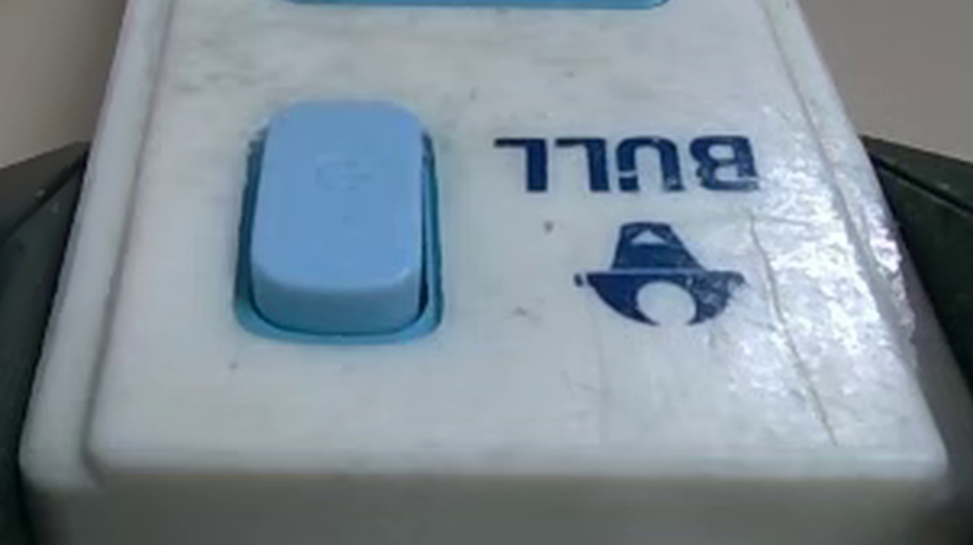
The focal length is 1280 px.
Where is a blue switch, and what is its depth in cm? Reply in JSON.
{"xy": [336, 230], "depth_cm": 7.8}
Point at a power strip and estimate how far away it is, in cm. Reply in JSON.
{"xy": [494, 362], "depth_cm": 7.5}
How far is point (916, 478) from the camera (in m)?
0.071
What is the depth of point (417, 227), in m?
0.079
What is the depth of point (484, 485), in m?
0.070
